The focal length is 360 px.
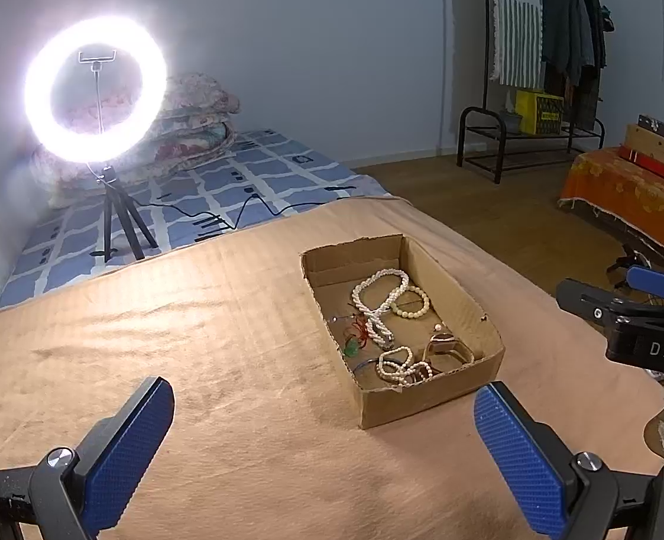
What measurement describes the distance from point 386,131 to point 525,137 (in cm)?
85.6

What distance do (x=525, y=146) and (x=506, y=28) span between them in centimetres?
102.1

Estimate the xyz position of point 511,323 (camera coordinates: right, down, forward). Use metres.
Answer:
(0.250, 0.073, 0.459)

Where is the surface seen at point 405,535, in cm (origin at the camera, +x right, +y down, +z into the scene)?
(6.4, 22.4, 24.5)

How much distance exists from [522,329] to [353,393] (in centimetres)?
26.9

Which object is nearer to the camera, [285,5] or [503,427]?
[503,427]

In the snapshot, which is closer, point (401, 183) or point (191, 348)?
point (191, 348)

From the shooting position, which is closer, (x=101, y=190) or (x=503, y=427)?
(x=503, y=427)

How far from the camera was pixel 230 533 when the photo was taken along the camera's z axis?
0.807ft

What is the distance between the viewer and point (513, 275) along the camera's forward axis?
559 millimetres

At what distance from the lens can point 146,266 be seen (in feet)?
1.982

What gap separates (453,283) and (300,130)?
1586mm

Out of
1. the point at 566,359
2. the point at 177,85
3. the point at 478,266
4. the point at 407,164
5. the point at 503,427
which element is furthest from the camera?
the point at 407,164

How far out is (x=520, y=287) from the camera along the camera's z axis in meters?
0.532

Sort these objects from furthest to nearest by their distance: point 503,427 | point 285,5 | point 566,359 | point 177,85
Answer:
point 285,5, point 177,85, point 566,359, point 503,427

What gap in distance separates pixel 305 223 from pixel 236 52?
1.232 metres

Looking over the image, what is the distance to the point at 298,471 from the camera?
30.3 centimetres

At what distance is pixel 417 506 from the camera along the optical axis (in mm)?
267

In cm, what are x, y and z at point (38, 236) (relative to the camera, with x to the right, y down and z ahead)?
(-86.8, -10.7, 82.1)

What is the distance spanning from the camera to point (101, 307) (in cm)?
50.8

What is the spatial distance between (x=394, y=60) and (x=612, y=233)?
1.475m

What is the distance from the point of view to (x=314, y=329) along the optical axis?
468mm

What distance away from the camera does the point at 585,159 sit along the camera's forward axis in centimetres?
135.6
